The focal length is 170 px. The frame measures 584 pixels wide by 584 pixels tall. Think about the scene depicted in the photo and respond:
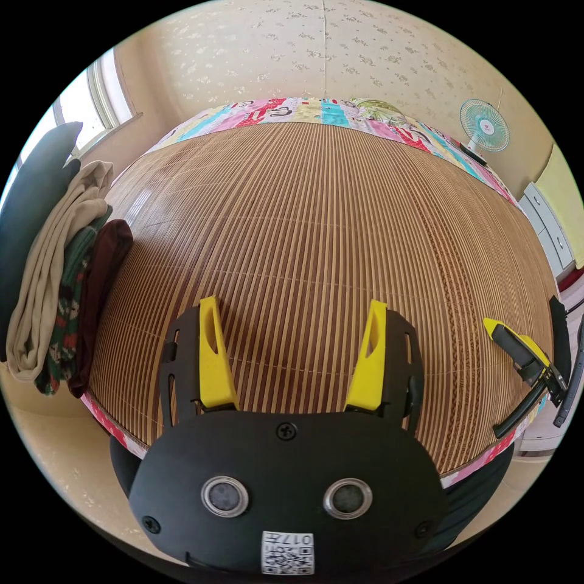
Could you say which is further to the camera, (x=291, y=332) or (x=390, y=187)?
(x=390, y=187)

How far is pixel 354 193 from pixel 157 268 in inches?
13.37

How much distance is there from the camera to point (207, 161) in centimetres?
32.9

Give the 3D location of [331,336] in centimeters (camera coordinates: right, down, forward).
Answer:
(3.6, 3.9, 16.6)

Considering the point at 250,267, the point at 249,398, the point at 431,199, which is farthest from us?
the point at 431,199

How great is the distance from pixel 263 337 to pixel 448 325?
230 mm

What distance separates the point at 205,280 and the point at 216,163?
0.341m

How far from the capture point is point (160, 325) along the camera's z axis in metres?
0.171

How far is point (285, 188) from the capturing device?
0.256 metres

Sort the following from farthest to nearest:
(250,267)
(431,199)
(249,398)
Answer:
1. (431,199)
2. (250,267)
3. (249,398)

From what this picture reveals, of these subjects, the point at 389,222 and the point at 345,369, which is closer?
the point at 345,369

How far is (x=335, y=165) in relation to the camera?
293 mm

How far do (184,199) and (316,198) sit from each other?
10.20 inches

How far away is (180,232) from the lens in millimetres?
229

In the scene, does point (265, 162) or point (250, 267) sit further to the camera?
point (265, 162)

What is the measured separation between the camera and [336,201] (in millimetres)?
243

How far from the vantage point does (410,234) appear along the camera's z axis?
0.729 feet

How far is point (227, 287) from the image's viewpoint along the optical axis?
0.188 meters

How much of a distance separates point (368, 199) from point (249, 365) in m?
0.302

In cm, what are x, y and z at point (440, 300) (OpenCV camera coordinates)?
(19.4, 0.4, 18.0)

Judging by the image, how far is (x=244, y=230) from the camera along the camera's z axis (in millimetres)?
220

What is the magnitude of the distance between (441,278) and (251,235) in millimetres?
275

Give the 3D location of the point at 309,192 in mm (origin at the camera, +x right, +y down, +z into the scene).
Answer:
(24, -173, 252)
